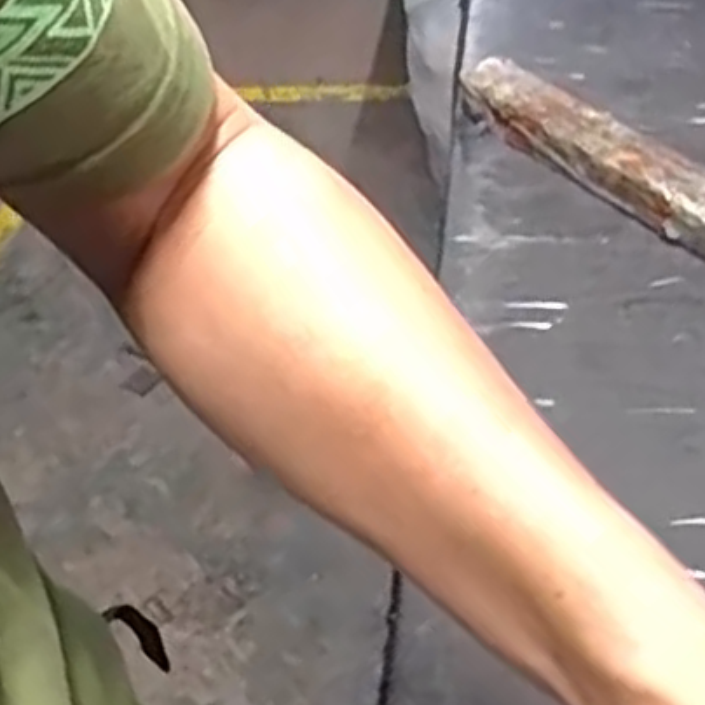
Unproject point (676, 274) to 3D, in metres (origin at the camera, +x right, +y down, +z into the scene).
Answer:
(0.186, -0.044, 0.626)

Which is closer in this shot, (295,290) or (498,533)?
(498,533)

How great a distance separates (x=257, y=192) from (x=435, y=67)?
47.46 inches

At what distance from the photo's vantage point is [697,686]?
0.24m

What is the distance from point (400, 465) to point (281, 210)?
3.57 inches

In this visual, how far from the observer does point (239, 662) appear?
57.89 inches

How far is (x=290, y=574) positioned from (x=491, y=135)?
93.9 centimetres

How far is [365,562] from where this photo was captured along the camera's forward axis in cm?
158.3

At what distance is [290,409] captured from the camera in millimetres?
322

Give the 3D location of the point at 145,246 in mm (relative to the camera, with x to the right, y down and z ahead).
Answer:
(-65, -33, 357)

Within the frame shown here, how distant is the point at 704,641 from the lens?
9.73 inches

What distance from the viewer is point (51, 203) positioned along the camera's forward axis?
366 millimetres

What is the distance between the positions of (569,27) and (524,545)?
74.7 cm

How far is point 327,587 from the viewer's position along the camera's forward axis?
63.86 inches

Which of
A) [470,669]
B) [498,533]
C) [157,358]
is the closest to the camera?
[498,533]

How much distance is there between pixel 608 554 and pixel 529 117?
0.51m

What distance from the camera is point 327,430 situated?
31.3 cm

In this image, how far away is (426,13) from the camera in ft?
4.93

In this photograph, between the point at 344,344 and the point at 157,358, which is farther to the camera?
the point at 157,358

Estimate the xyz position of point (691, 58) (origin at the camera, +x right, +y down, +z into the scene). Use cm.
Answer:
(26.0, -22.4, 84.2)

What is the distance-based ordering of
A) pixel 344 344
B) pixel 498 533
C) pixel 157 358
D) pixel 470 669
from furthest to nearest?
pixel 470 669, pixel 157 358, pixel 344 344, pixel 498 533

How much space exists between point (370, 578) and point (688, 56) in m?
0.95
